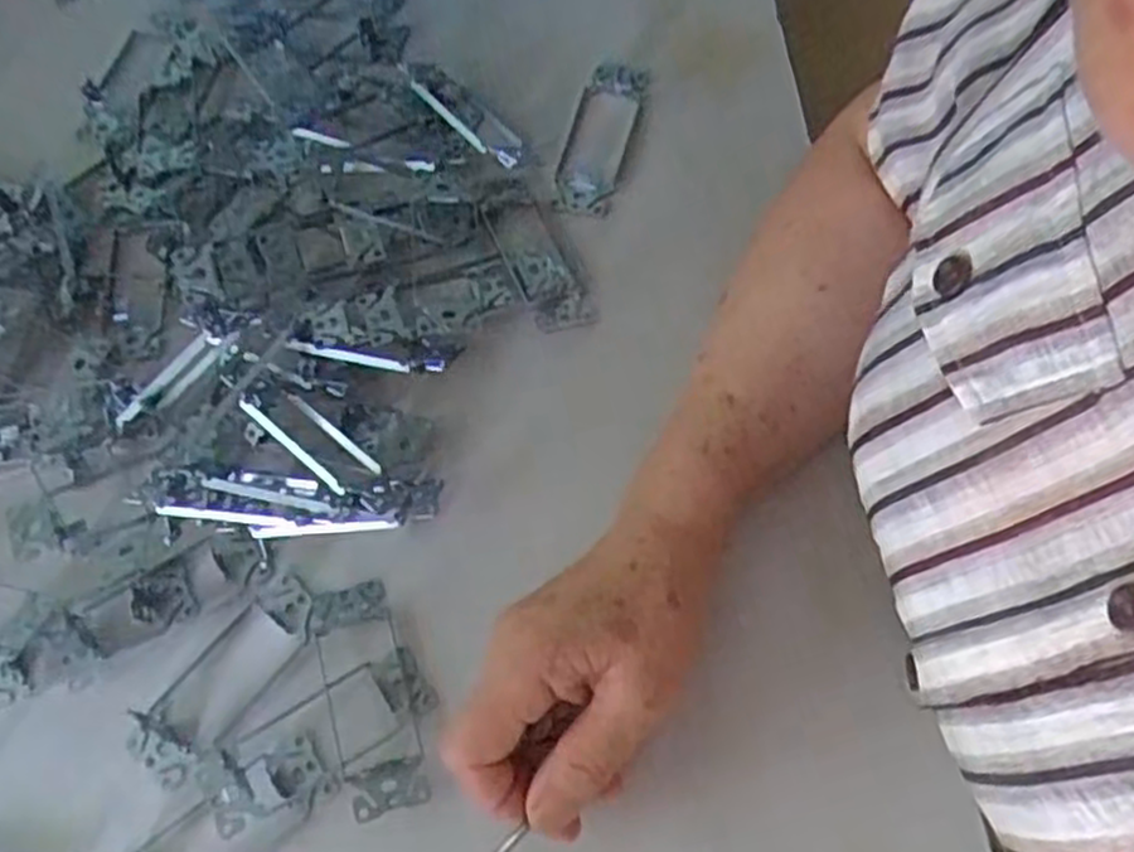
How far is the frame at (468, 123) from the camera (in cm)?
54.0
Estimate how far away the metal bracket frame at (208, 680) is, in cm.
43.2
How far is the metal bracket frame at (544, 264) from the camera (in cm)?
50.7
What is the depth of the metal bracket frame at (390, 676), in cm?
42.2
